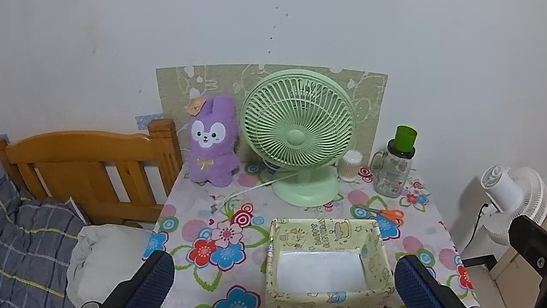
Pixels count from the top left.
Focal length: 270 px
Which direction, as seen by the camera, would carry the purple plush away from the green desk fan rather than toward it: left or right? Answer: left
If columns are counted from the image's left edge, is the purple plush's column number minus the green desk fan's positive or negative? Answer: negative
